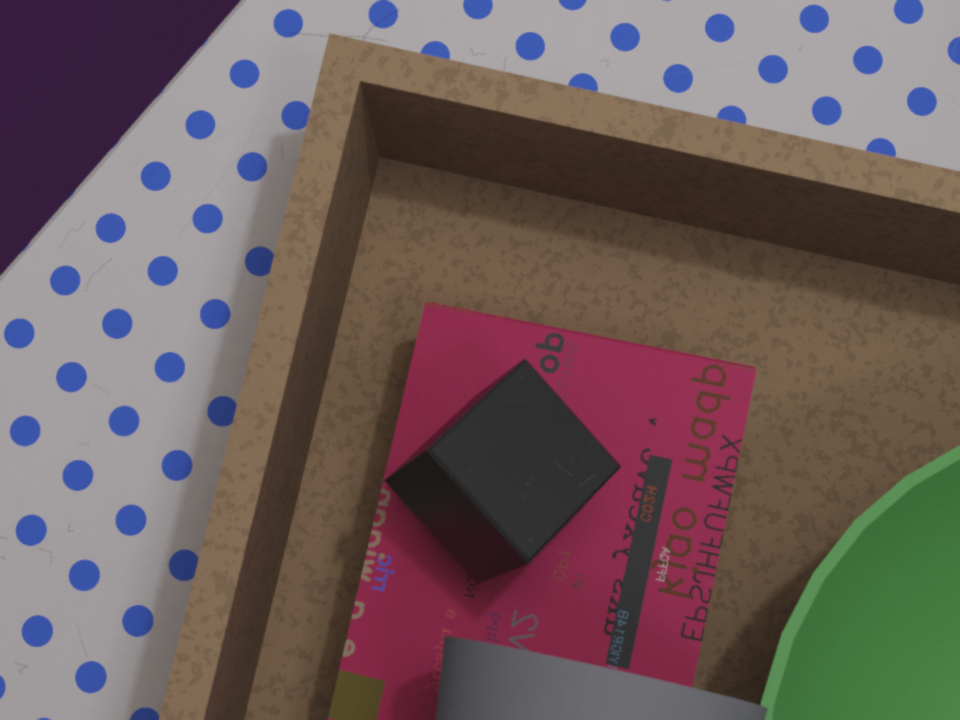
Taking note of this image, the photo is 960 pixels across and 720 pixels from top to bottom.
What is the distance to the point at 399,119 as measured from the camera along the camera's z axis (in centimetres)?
37.6

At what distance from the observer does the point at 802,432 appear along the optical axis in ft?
1.35

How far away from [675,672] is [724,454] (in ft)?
0.19

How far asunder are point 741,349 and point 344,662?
0.15 m

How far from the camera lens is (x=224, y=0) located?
1.33m

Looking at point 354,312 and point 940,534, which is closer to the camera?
point 940,534

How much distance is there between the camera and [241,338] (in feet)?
1.37

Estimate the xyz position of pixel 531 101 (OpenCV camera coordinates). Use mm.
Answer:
(13, -66, 349)

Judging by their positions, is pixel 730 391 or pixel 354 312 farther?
pixel 354 312

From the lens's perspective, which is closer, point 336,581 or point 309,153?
point 309,153

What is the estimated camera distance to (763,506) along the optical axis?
40.8 centimetres

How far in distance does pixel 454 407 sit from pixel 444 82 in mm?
86

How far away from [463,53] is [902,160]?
14.5 centimetres

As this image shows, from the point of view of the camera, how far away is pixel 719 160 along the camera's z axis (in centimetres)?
34.7

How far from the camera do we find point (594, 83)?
0.43 meters

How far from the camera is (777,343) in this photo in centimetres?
41.4

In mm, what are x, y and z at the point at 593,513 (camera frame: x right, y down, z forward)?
(30, 40, 361)

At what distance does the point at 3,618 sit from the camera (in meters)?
0.41

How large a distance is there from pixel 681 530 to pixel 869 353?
0.10 meters

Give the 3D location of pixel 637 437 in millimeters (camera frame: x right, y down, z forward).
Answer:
(42, 20, 363)

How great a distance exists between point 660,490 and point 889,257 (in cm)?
10.6
